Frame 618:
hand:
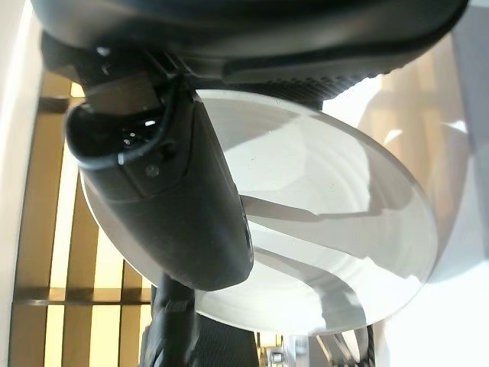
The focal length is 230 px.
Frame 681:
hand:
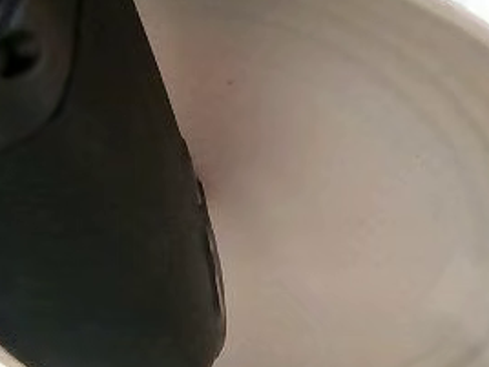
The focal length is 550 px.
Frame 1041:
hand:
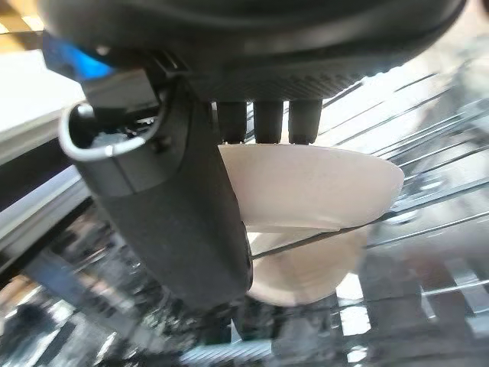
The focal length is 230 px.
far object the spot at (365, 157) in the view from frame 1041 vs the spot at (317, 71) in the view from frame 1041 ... spot at (365, 157) in the view from frame 1041
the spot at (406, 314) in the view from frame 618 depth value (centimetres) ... 15.2
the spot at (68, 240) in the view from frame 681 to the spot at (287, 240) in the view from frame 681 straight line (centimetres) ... 8.2
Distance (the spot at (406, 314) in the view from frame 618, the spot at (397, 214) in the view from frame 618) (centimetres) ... 8.9
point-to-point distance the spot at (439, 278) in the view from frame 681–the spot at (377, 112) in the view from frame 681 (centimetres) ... 5.3
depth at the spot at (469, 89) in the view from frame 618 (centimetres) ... 10.6
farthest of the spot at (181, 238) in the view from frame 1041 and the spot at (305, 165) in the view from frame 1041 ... spot at (305, 165) in the view from frame 1041
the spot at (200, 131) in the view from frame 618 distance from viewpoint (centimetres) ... 6.1
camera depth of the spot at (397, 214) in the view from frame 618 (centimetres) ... 11.0
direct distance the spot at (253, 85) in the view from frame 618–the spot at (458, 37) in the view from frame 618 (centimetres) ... 12.1
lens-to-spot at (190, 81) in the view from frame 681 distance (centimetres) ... 11.5
